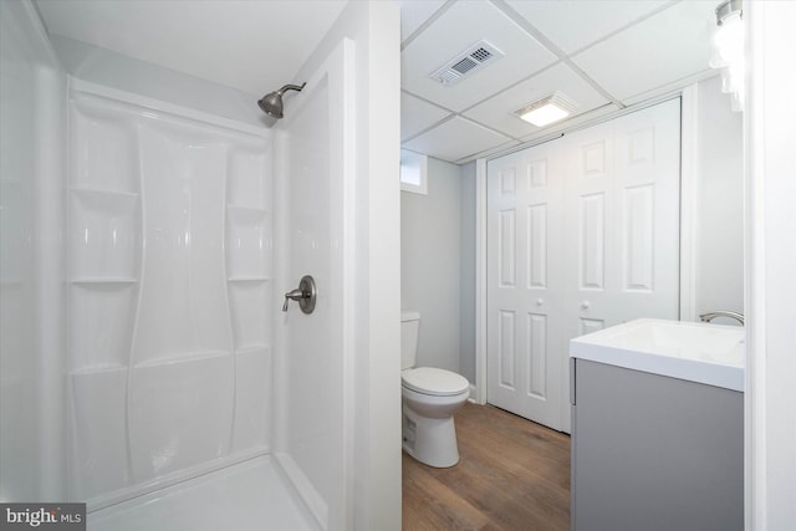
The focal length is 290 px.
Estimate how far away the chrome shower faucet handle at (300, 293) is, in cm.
132.0
